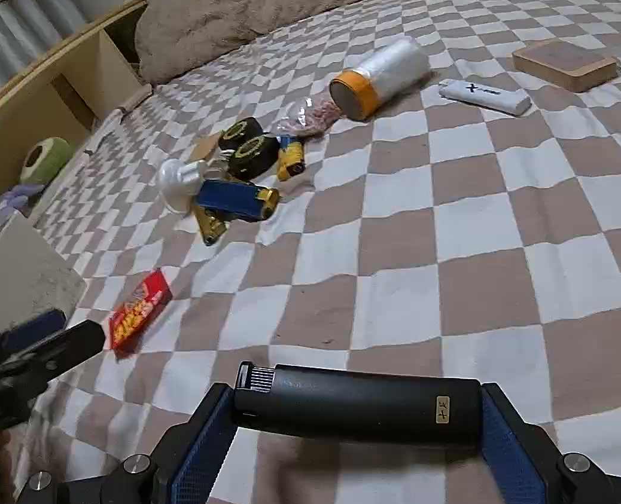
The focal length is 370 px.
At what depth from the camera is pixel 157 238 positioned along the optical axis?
0.33 m

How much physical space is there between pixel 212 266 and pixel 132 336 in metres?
0.08

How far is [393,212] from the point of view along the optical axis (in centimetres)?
19.3

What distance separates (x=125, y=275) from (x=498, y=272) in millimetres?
308

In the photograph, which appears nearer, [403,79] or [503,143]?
[503,143]

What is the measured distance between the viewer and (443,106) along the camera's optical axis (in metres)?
0.25

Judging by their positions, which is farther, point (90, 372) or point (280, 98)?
point (280, 98)

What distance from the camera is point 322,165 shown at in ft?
0.85

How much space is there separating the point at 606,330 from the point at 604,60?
24.0 cm

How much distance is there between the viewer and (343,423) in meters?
0.10

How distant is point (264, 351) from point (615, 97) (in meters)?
0.28

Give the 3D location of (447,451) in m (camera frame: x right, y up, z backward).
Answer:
(0.044, -0.065, -0.103)

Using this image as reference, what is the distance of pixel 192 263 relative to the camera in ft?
0.88

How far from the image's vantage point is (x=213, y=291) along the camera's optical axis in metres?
0.23

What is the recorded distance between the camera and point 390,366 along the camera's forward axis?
0.14m

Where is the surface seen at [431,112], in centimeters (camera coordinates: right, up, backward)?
(8.6, 10.5, -24.8)

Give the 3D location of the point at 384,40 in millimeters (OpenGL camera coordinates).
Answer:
(83, 269, -406)

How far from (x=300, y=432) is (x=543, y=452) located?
0.232 feet

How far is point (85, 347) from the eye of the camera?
16.9cm

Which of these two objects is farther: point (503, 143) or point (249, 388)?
point (503, 143)

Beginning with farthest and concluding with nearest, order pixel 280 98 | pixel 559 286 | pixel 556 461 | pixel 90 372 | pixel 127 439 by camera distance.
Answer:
1. pixel 280 98
2. pixel 90 372
3. pixel 127 439
4. pixel 559 286
5. pixel 556 461

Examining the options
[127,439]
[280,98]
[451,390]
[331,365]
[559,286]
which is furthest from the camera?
[280,98]

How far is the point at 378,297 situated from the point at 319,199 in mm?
94
